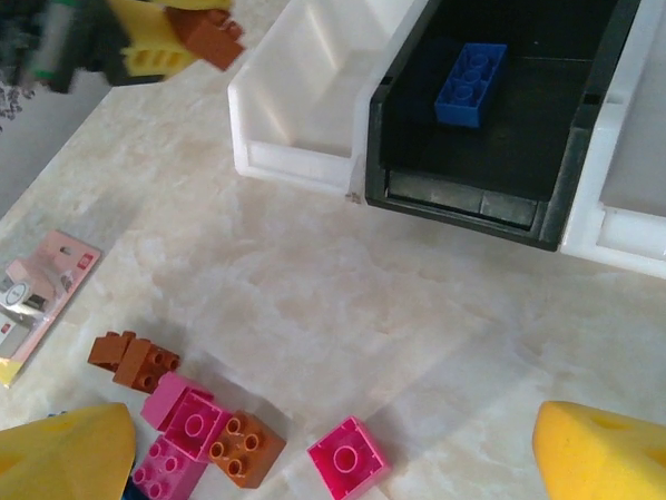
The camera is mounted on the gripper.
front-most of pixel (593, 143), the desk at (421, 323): pixel (593, 143)
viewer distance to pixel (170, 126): 473 mm
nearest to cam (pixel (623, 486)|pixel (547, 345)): pixel (623, 486)
